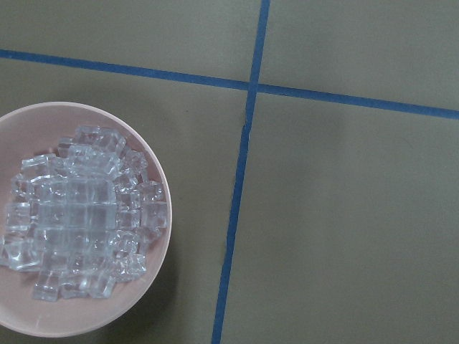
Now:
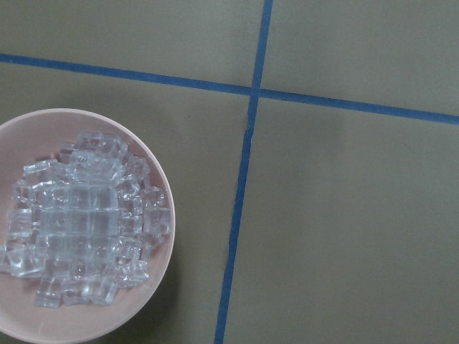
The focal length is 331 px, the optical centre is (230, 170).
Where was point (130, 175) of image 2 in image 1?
[127, 169]
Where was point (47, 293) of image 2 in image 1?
[45, 286]
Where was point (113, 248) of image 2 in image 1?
[111, 241]
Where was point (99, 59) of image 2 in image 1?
[97, 54]
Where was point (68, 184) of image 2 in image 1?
[66, 178]
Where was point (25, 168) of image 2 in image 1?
[23, 161]
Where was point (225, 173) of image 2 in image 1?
[223, 168]
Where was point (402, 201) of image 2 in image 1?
[401, 196]
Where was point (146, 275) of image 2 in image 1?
[144, 269]
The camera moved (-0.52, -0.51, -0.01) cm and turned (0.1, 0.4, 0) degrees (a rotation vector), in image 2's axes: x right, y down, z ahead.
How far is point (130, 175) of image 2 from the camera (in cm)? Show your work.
Match in image 1: (127, 169)
Lens distortion: small
Corrected for the turn = (127, 169) rotated by (-0.1, -0.4, 0) degrees = (124, 170)
Shift in x = 124 - 130 = -6 px, too small to triangulate
Depth by eye ≈ 32.8 cm
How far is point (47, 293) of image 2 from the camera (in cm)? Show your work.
Match in image 1: (45, 286)
Lens distortion: small
Corrected for the turn = (45, 286) rotated by (-0.1, -0.4, 0) degrees = (42, 287)
Shift in y = 287 - 293 = -6 px, too small to triangulate
Depth by eye ≈ 32.2 cm
